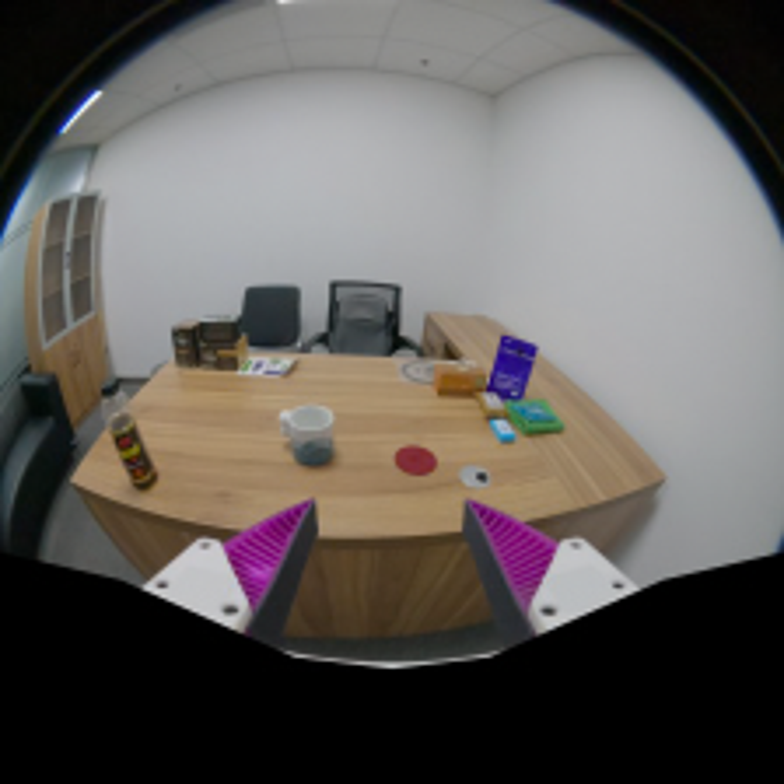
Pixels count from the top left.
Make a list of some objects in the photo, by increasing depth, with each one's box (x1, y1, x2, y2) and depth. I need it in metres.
white mug: [280, 406, 336, 466], 0.634 m
red round coaster: [396, 444, 438, 476], 0.644 m
small blue box: [490, 420, 514, 444], 0.734 m
green packet: [504, 399, 564, 434], 0.805 m
black box: [172, 318, 200, 368], 0.826 m
black box: [200, 315, 242, 346], 0.836 m
black box: [200, 336, 248, 371], 0.871 m
orange box: [434, 364, 486, 396], 0.890 m
purple box: [486, 336, 539, 399], 0.894 m
black mesh office chair: [301, 280, 424, 357], 1.646 m
black mesh office chair: [242, 284, 301, 350], 1.767 m

